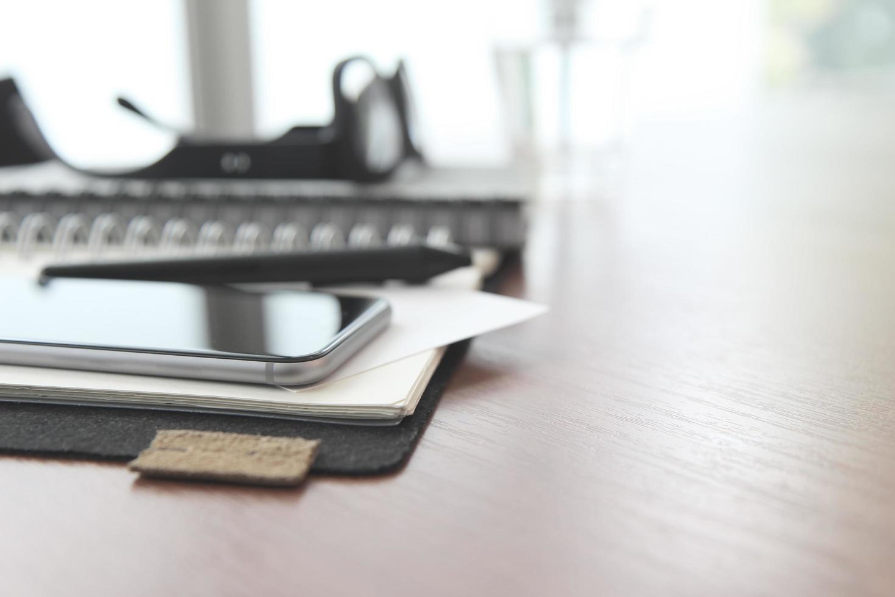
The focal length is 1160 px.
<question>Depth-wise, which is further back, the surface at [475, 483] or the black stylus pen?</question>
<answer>the black stylus pen</answer>
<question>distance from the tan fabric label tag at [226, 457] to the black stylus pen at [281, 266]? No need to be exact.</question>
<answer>136 millimetres</answer>
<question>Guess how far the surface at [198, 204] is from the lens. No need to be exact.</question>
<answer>515 millimetres</answer>
